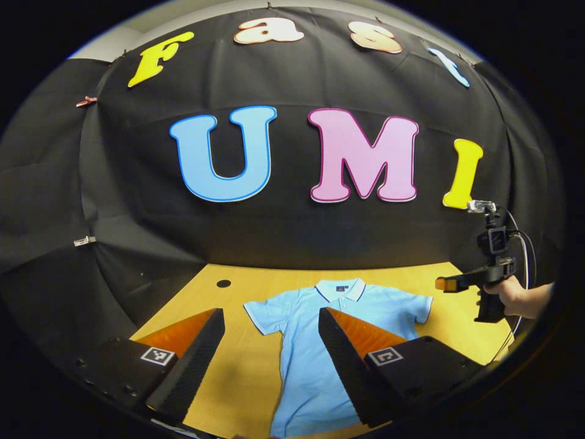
From this vantage point, how far off is pixel (123, 264)? -> 52 centimeters.
Checking: how far is pixel (192, 255) from my camera right now? -> 70 centimeters.
Estimate the distance that separates pixel (161, 147) and pixel (282, 174). -> 41 centimeters.
In three-dimensional space, how far apart are pixel (192, 255) and pixel (123, 264)? -> 30 centimeters.
At what distance from the camera does pixel (298, 225) appear? -> 61 centimeters.
How far is pixel (282, 174) from where the picture was taken? -> 53 centimeters.
